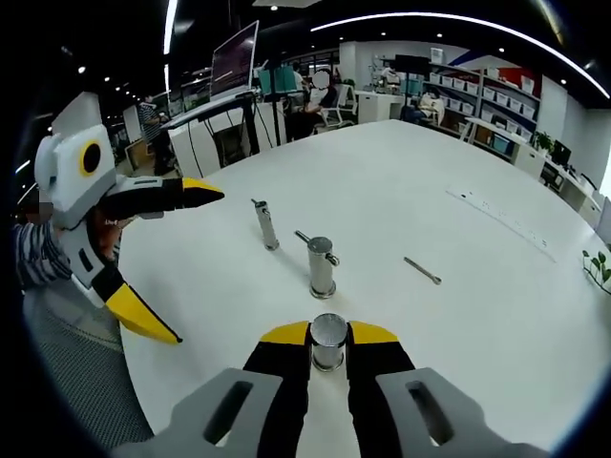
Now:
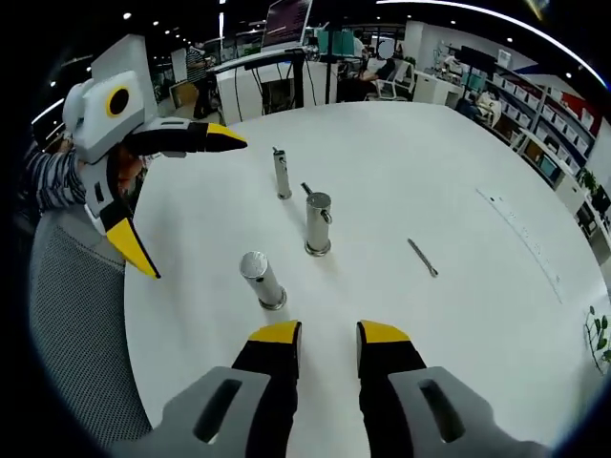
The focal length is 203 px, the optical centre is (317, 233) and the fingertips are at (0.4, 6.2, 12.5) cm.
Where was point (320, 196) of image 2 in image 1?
[319, 240]
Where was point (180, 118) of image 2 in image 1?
[152, 177]
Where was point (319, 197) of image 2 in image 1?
[319, 242]
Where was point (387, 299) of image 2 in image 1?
[403, 318]
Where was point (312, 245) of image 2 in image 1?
[318, 289]
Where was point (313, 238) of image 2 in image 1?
[318, 282]
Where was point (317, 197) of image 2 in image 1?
[318, 243]
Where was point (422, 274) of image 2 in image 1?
[426, 286]
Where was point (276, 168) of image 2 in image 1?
[260, 220]
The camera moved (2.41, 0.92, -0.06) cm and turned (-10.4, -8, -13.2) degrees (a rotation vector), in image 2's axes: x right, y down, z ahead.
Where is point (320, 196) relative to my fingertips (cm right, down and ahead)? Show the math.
In image 1: (319, 240)
Lens distortion: small
With the camera's turn undone = (319, 240) rotated by (10.4, 8, 13.2) degrees = (350, 207)
Shift in x = 350 - 320 = 30 px
Pixels from centre = 350 - 317 = 33 px
Depth = (focal length · move right - pixels from centre · move ahead) / shift = (203 · 2.41 - 33 · (-0.06)) / 30 = (489.23 - (-1.98)) / 30 = 491.21 / 30 = 16.4 cm
Right of the camera = (x - centre x) · depth / focal length = (320 - 317) · 16.4 / 203 = 0.2 cm
Down from the camera = (y - centre y) · depth / focal length = (196 - 233) · 16.4 / 203 = -3.0 cm
From the fingertips = (right, down, depth) - fingertips = (0.2, -3.0, 16.4) - (0.4, 6.2, 12.5) = (-0.2, -9.2, 3.9) cm
If I closed now, would that point be between the fingertips? no
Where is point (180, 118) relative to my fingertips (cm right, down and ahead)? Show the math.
In image 1: (152, 177)
Lens distortion: too large to triangulate
Estimated depth ≈ 15.9 cm
Right of the camera ≈ -15.1 cm
Down from the camera ≈ -12.7 cm
From the fingertips = (right, down, depth) - fingertips = (-15.1, -12.7, 15.9) - (0.4, 6.2, 12.5) = (-15.5, -18.9, 3.4) cm
If I closed now, would that point be between the fingertips? no
